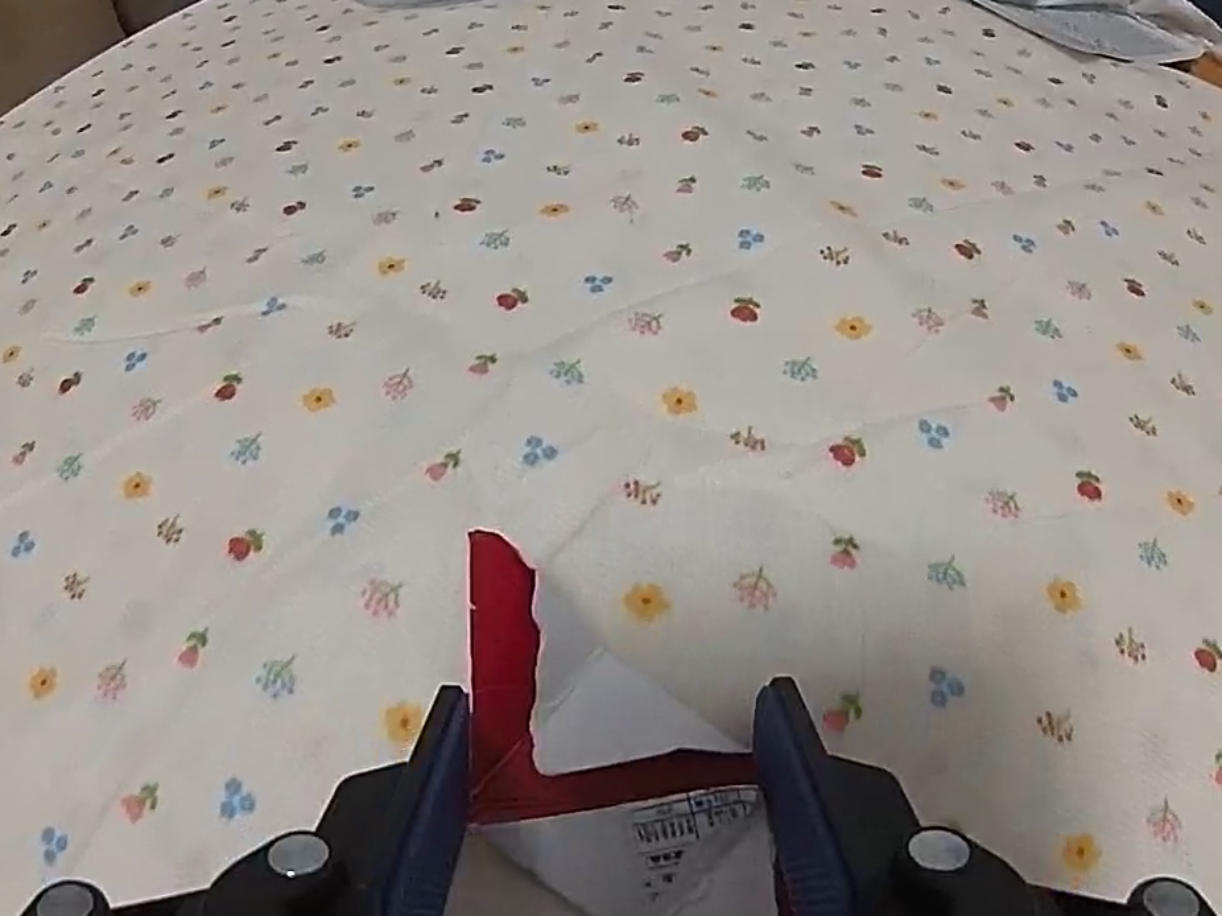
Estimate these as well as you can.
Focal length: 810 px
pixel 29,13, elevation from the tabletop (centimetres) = 2.5
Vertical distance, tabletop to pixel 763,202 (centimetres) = 0.0
